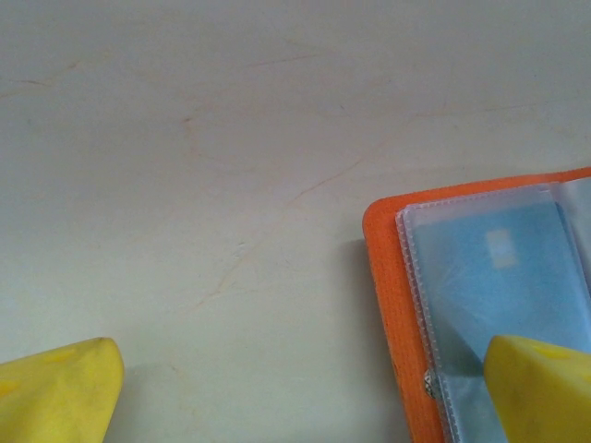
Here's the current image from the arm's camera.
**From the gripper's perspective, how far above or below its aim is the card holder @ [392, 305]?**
Shift 0.9 centimetres up to line up.

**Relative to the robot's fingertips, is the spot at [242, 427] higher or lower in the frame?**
The spot at [242, 427] is lower in the frame.

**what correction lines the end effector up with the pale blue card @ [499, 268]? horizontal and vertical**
Needs 5.5 centimetres to the right and 1.6 centimetres up to point at the pale blue card @ [499, 268].

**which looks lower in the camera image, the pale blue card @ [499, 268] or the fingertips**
In the camera image, the fingertips appear lower than the pale blue card @ [499, 268].

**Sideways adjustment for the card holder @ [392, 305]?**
Around 2.5 centimetres to the right.

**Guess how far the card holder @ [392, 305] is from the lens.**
9.9 centimetres, roughly.

